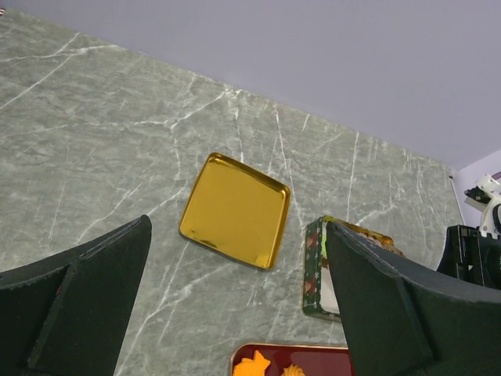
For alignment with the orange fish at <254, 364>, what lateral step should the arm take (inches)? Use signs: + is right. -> 0.5
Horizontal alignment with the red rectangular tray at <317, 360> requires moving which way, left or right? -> right
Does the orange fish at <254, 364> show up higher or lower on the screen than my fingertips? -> lower
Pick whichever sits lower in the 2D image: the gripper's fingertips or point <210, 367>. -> point <210, 367>
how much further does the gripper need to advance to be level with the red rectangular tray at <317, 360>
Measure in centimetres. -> 2.0
